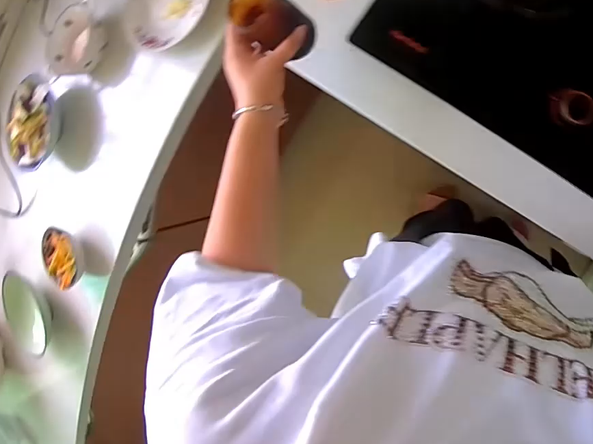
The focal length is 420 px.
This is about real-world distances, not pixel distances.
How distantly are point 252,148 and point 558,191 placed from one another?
0.391 m

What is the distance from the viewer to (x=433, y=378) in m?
0.224

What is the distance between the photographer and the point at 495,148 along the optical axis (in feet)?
1.613

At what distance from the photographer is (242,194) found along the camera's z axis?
0.409 metres

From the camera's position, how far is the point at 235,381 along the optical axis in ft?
0.760

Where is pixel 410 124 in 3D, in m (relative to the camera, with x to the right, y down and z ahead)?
(0.146, -0.127, 0.522)

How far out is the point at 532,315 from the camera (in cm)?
29.9

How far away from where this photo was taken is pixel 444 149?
0.513 meters

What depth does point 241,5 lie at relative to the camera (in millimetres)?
387

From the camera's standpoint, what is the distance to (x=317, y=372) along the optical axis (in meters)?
0.229

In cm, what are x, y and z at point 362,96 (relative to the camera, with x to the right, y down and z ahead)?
(8.4, -16.5, 53.5)

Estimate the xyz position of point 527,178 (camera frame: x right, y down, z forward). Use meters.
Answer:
(0.298, -0.052, 0.486)

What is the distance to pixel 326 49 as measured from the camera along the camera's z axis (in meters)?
0.538
